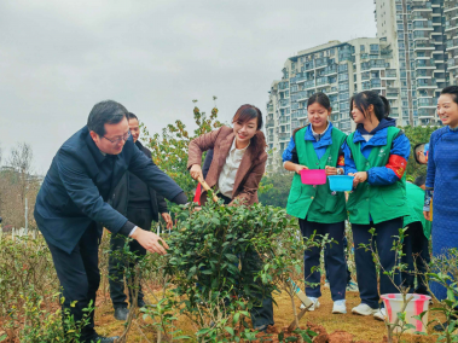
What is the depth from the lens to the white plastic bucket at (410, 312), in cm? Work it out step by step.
Opposite edges: (381, 297), (430, 297)
Actual size across the view ≈ 33.4 cm
Size in pixels = 430 − 381 = 49 px
Focal length ≈ 430 px
Distance = focal length × actual size ÷ size in pixels = 430 × 33.4 ÷ 49 = 293.1 cm
